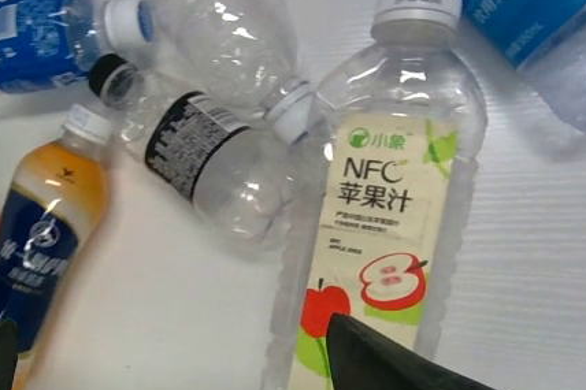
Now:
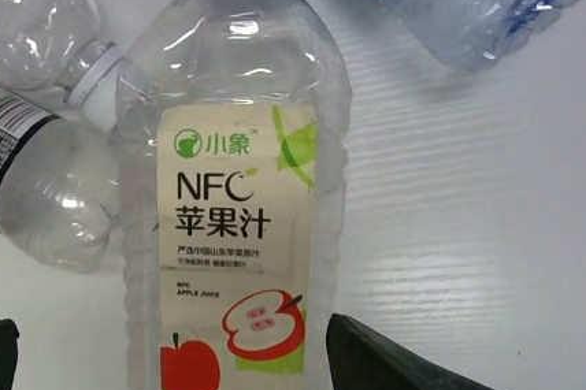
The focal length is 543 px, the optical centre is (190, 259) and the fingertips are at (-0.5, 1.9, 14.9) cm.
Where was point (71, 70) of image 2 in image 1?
[273, 95]
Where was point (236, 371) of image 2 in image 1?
[363, 316]
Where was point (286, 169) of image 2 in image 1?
[430, 163]
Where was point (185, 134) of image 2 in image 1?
[358, 131]
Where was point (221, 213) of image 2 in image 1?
[374, 190]
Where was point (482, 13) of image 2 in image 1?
out of view
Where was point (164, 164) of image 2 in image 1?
[339, 150]
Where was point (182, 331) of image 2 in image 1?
[327, 277]
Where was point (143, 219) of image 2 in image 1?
[312, 192]
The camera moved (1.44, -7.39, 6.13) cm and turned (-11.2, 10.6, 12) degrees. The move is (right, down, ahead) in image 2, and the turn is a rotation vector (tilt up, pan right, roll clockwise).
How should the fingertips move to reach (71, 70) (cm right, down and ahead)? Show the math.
Same point in image 1: (273, 95)
Lens distortion: small
Corrected for the turn = (273, 95) rotated by (11.2, -10.6, -12) degrees = (125, -32)
Disparity in y = -32 − 70 = -102 px
Pixels from centre = -32 − 259 = -291 px
Depth = (focal length × move down − pixels from centre × move ahead) ÷ disparity = (543 × (-7.39) − (-291) × 6.13) ÷ (-102) = (-4012.77 − (-1783.83)) ÷ (-102) = -2228.94 ÷ (-102) = 21.9 cm
Right of the camera = (x − centre x) × depth ÷ focal length = (71 − 190) × 21.9 ÷ 543 = -4.8 cm
Down from the camera = (y − centre y) × depth ÷ focal length = (70 − 259) × 21.9 ÷ 543 = -7.6 cm
From the fingertips = (right, down, depth) − fingertips = (-4.8, -7.6, 21.9) − (-0.5, 1.9, 14.9) = (-4.3, -9.5, 7.0) cm
Between the fingers? no
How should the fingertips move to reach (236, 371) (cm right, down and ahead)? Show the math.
Same point in image 1: (363, 316)
Lens distortion: small
Corrected for the turn = (363, 316) rotated by (11.2, -10.6, -12) degrees = (255, 184)
Disparity in y = 184 − 371 = -187 px
Pixels from centre = 184 − 259 = -75 px
Depth = (focal length × move down − pixels from centre × move ahead) ÷ disparity = (543 × (-7.39) − (-75) × 6.13) ÷ (-187) = (-4012.77 − (-459.75)) ÷ (-187) = -3553.02 ÷ (-187) = 19.0 cm
Right of the camera = (x − centre x) × depth ÷ focal length = (236 − 190) × 19.0 ÷ 543 = 1.6 cm
Down from the camera = (y − centre y) × depth ÷ focal length = (371 − 259) × 19.0 ÷ 543 = 3.9 cm
From the fingertips = (right, down, depth) − fingertips = (1.6, 3.9, 19.0) − (-0.5, 1.9, 14.9) = (2.1, 2.0, 4.1) cm
Between the fingers? no
